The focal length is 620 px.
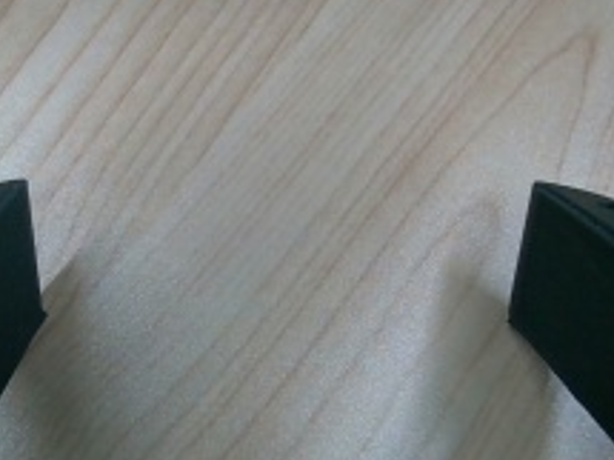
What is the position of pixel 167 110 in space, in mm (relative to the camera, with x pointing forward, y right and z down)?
(118, -27, -23)

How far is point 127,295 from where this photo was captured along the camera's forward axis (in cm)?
10.2

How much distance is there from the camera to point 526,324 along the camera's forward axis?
0.10 metres

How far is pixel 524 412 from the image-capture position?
10.2 centimetres

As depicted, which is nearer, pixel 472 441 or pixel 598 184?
pixel 472 441

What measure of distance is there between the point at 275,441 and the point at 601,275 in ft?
0.17

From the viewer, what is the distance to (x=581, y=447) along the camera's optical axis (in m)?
0.10

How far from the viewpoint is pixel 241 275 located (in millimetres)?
106

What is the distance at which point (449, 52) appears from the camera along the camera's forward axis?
0.13 m

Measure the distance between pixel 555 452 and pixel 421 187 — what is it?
0.05m

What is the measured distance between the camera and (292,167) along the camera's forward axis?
11.6cm

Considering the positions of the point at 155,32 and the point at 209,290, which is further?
the point at 155,32

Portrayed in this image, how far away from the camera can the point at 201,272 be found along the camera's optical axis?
105mm

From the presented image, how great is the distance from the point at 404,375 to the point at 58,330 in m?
0.06

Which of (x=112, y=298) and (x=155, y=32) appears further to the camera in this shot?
(x=155, y=32)

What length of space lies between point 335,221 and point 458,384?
0.03 m

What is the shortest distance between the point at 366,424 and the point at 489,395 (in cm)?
2.0

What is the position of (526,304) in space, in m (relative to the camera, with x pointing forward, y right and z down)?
(0.102, 0.034, 0.011)

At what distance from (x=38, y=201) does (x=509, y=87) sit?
94 mm

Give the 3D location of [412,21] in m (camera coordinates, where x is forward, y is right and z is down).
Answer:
(0.134, 0.022, -0.044)

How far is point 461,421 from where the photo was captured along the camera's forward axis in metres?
0.10
